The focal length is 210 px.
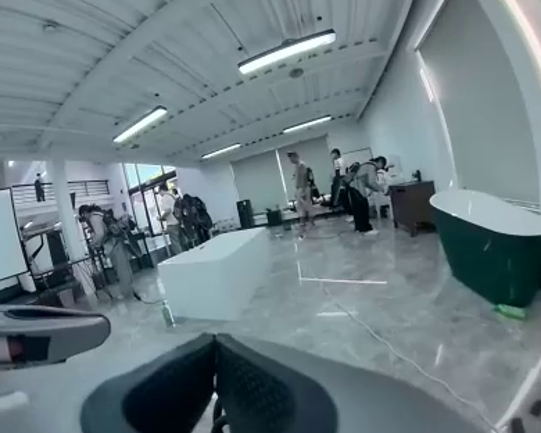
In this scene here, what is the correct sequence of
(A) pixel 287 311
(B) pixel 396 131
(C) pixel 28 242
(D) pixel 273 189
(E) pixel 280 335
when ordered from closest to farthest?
(E) pixel 280 335, (A) pixel 287 311, (C) pixel 28 242, (B) pixel 396 131, (D) pixel 273 189

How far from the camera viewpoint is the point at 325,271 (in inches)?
98.13

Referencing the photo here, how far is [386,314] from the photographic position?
4.610 ft

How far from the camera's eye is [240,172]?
17.001 feet

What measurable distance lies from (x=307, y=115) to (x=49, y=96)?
524.7 cm

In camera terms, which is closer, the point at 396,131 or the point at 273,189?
the point at 396,131

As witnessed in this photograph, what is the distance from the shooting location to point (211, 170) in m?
4.880

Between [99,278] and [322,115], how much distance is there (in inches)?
248.93

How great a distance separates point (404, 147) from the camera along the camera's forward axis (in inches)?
150.58

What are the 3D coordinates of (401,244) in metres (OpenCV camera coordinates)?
(1.868, 0.371, 2.832)

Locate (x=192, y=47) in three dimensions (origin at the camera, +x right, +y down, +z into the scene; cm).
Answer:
(-82.3, -207.5, 202.4)

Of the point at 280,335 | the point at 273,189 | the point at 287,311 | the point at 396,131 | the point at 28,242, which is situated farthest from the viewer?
the point at 273,189

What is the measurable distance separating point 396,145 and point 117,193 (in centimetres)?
642.5

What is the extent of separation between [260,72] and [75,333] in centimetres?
387.4

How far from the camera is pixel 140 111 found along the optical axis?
2905 mm

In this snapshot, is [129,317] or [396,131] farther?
[396,131]

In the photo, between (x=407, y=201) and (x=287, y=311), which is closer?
(x=287, y=311)

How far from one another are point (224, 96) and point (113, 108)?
188.3cm

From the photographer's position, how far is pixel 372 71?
12.068 feet

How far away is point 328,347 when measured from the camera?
3.889 ft

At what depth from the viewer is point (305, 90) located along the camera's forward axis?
4236 millimetres

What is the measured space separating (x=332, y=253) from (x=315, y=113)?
3719 mm

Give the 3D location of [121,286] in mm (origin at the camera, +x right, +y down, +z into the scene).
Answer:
(-2168, 1046, 2436)
